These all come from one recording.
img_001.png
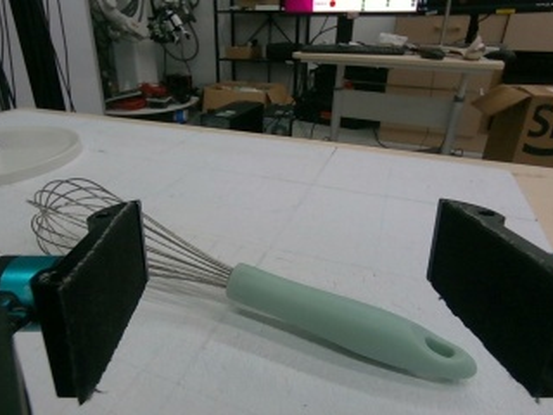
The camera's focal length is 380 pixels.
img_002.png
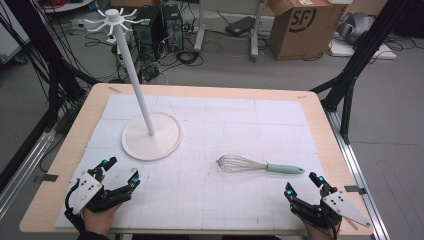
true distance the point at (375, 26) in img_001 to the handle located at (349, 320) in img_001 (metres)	3.06
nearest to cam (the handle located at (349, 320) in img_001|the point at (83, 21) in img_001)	handle located at (349, 320) in img_001
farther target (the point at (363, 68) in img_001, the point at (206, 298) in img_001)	point at (363, 68) in img_001
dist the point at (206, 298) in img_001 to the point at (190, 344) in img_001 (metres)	0.04
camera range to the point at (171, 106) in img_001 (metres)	2.91
